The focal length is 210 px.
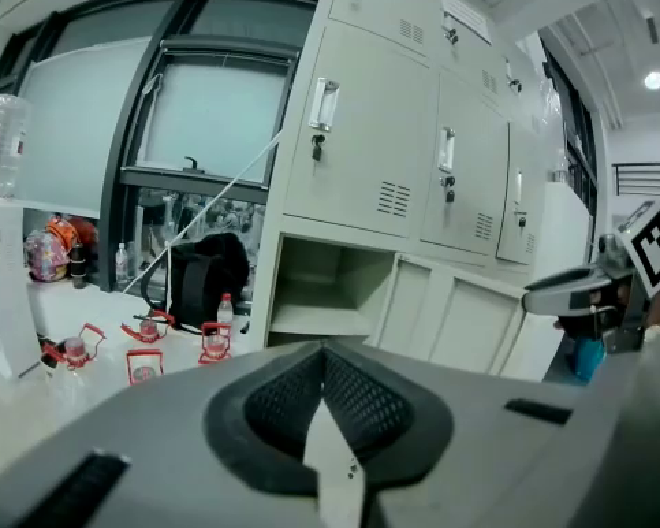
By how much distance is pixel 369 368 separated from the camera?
3.34 inches

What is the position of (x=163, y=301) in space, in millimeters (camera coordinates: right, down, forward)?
(-754, 192, 778)

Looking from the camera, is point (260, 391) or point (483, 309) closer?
point (260, 391)

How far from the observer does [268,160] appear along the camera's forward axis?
0.96 m

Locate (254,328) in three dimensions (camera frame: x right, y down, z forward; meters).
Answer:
(-0.143, 0.128, 0.377)

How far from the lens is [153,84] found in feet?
2.13

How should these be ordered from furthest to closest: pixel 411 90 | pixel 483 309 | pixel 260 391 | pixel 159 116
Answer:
pixel 159 116, pixel 411 90, pixel 483 309, pixel 260 391

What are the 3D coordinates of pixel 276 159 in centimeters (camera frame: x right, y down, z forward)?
(-9.1, -17.9, 31.7)

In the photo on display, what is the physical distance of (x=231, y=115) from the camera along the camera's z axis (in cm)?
86.9

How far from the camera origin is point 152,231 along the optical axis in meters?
0.97

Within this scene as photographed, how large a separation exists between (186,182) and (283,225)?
896 millimetres

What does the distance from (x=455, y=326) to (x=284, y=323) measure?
0.35 meters

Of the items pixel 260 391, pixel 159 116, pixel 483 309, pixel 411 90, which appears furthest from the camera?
pixel 159 116

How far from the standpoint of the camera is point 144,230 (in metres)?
0.96

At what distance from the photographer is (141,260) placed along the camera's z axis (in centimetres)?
99.0

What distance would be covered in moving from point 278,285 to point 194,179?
2.417ft

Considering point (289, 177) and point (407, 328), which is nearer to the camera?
point (289, 177)

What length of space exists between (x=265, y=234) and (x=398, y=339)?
1.126 feet

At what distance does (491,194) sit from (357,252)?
0.43 metres

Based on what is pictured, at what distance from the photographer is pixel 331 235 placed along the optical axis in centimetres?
37.3

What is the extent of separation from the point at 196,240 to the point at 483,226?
132.4cm

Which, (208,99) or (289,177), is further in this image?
(208,99)

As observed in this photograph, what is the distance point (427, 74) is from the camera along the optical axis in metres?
0.34
